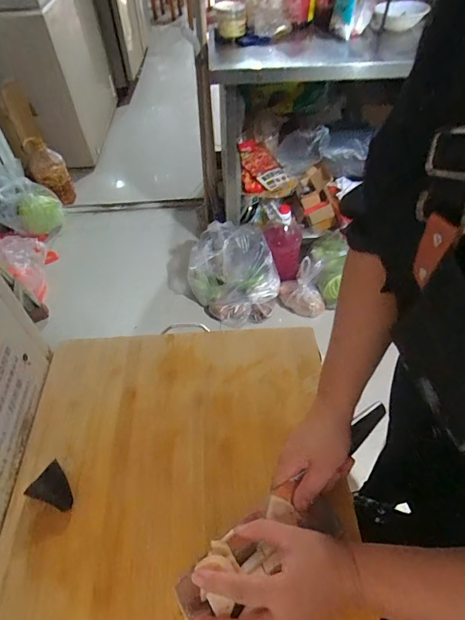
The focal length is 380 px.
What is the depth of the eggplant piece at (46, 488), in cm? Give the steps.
Edges: (57, 460), (25, 495)
Actual size ≈ 5.3 cm
Apparent size = √((57 - 25)² + (495 - 460)²) = 47 px
Depth = focal length · actual size / apparent size = 380 · 5.3 / 47 = 42.9 cm
